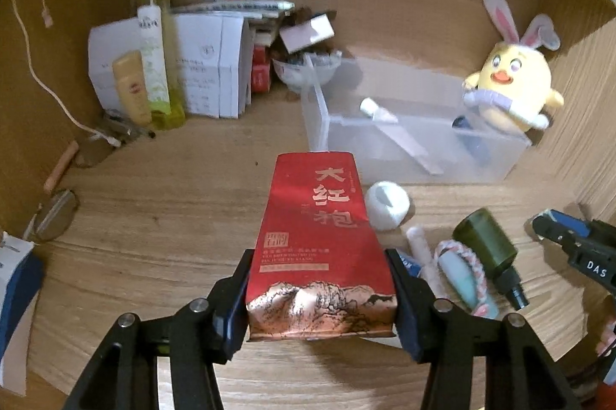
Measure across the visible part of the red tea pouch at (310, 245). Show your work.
Real span ≈ 5.3 cm
Opposite edges: (256, 247), (379, 244)
Apparent span = √((379 − 256)² + (247 − 244)²) = 123 px
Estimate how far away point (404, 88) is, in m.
0.342
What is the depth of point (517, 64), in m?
0.315
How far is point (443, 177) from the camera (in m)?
0.263
